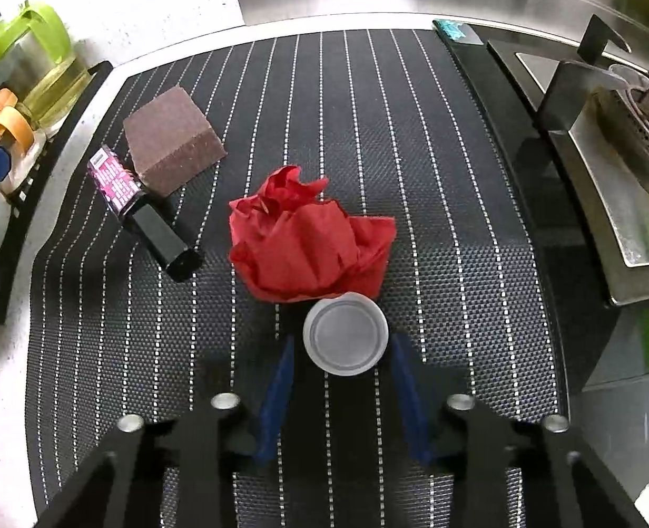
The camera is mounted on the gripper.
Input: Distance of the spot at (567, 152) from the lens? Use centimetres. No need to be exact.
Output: 14 cm.
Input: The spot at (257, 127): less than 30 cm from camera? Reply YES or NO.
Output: YES
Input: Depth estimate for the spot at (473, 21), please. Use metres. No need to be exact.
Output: About 0.23 m.
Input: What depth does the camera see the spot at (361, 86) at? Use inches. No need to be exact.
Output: 8 in, roughly.
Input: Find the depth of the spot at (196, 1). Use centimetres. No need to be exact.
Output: I'd say 22 cm.
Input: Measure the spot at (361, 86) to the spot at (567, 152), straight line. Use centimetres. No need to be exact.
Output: That's roughly 14 cm.
